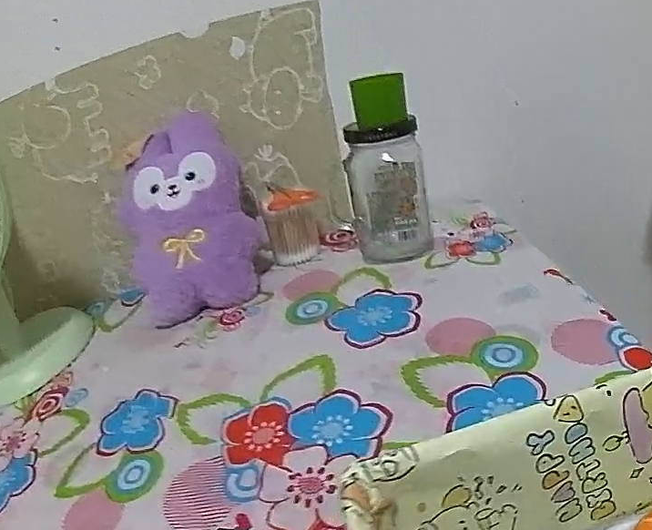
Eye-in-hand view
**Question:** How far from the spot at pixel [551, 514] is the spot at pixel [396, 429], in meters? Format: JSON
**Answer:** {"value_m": 0.151}

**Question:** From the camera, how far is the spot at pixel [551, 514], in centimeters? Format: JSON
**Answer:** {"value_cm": 20.3}

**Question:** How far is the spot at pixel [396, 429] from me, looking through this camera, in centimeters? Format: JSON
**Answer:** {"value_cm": 34.6}

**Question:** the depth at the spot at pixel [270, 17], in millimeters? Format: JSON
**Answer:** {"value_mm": 602}

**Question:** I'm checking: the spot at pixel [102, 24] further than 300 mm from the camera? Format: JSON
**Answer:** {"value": true}

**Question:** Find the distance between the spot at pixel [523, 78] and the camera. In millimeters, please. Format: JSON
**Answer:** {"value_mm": 656}

